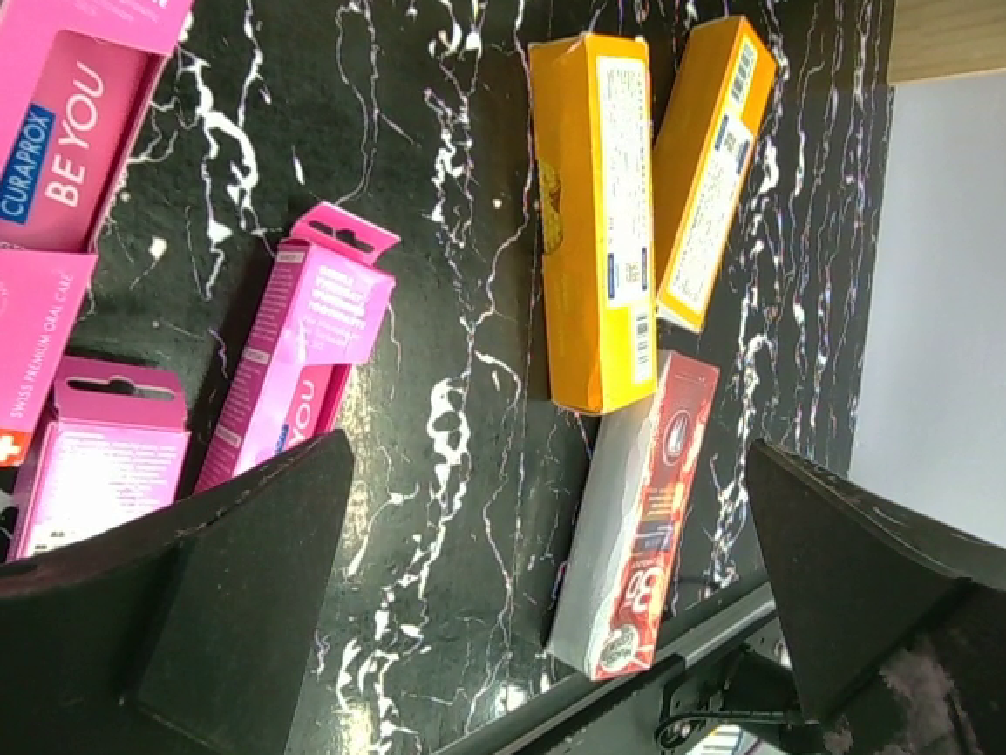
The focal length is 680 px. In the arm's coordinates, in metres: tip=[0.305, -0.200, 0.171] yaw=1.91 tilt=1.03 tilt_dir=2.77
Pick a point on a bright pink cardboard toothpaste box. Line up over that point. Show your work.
Bright pink cardboard toothpaste box: pixel (95, 11)
Where the gripper would land: (284, 379)
Error right in the image ~ -0.047 m
Error up in the image ~ 0.107 m
Image right, in the arm's axes = (cos(yaw), sin(yaw)) = (cos(1.91), sin(1.91)) = (-0.333, 0.943)
Image up, in the arm's axes = (-sin(yaw), cos(yaw)) = (-0.943, -0.333)
Move = error right * image right + error up * image up = -0.047 * (-0.333, 0.943) + 0.107 * (-0.943, -0.333) = (-0.085, -0.080) m
Goal = tip + move = (0.305, -0.200) + (-0.085, -0.080) = (0.220, -0.280) m
Distance to move = sqrt((-0.085)**2 + (-0.080)**2) = 0.117 m
Lined up before moving (within 0.02 m)? 0.117 >= 0.02, so no
